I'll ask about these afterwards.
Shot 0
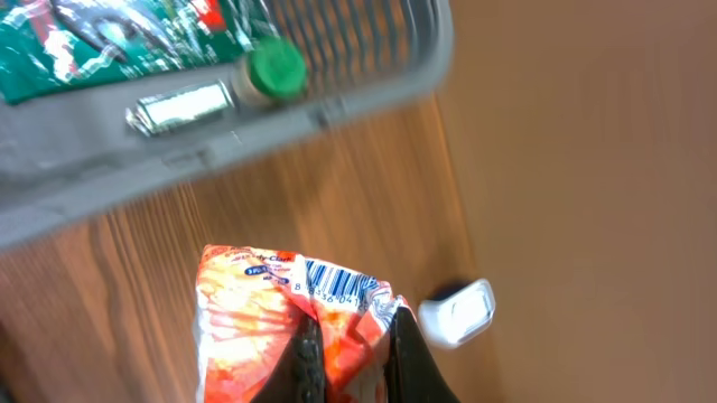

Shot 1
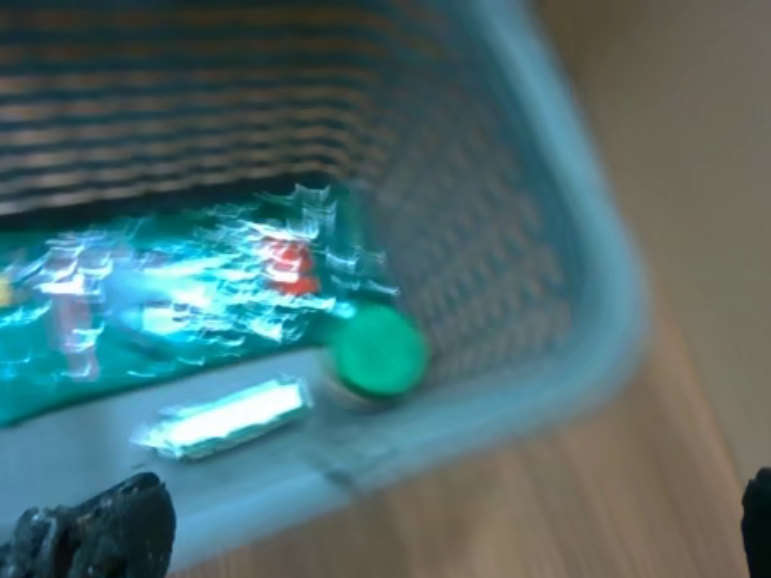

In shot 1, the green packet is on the left.
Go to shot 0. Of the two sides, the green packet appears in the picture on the left.
